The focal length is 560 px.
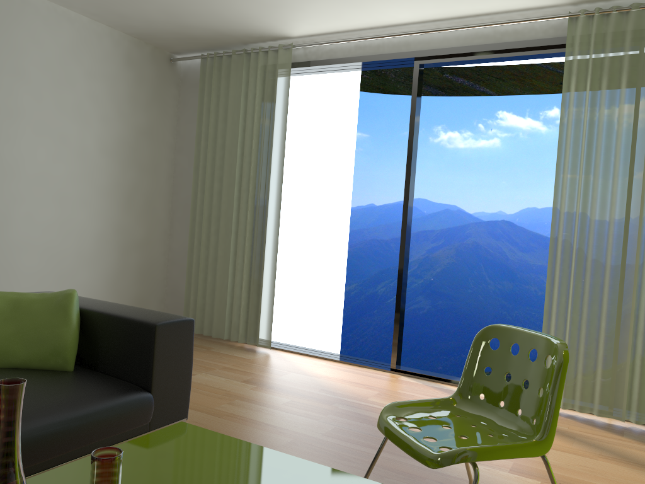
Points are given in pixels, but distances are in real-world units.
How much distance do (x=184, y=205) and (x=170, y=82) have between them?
3.88ft

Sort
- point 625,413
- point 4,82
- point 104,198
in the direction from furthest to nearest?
point 104,198 > point 4,82 > point 625,413

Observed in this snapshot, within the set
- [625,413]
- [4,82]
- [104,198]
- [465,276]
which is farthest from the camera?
[465,276]

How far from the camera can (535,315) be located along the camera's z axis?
967cm

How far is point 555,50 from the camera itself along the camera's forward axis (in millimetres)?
3818

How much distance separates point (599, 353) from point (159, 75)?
4323 mm

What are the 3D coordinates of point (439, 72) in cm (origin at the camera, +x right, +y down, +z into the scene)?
(217, -314, 1032)

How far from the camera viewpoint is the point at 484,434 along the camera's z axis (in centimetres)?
192

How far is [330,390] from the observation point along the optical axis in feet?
12.2

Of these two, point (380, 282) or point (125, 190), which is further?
point (380, 282)

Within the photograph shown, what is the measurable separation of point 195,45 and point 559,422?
4188mm

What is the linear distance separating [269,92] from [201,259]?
1.62m

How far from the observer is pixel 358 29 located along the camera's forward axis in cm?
433

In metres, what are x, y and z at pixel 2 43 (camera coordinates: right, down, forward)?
(-2.26, -1.40, 3.95)

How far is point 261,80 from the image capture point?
190 inches

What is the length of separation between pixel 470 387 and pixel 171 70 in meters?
4.37

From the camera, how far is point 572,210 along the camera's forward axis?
3.62 metres

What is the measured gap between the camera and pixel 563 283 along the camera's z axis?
3621 mm

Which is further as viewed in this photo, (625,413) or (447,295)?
(447,295)

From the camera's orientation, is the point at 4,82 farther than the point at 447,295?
No

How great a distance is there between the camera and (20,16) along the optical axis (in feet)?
13.3

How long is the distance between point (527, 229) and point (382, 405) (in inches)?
282

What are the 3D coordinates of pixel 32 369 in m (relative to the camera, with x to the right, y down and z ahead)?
(-1.24, 0.55, 2.39)
